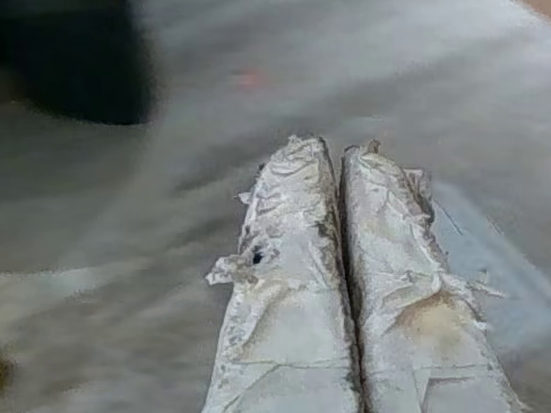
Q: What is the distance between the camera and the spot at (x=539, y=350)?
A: Roughly 83.6 cm from the viewpoint.
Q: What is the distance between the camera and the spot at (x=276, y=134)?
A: Roughly 115.2 cm from the viewpoint.
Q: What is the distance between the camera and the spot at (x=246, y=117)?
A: Roughly 119.8 cm from the viewpoint.
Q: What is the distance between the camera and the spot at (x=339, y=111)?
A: Roughly 117.8 cm from the viewpoint.
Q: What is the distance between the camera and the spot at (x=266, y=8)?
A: Roughly 143.1 cm from the viewpoint.
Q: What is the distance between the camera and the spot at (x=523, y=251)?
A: Roughly 93.7 cm from the viewpoint.
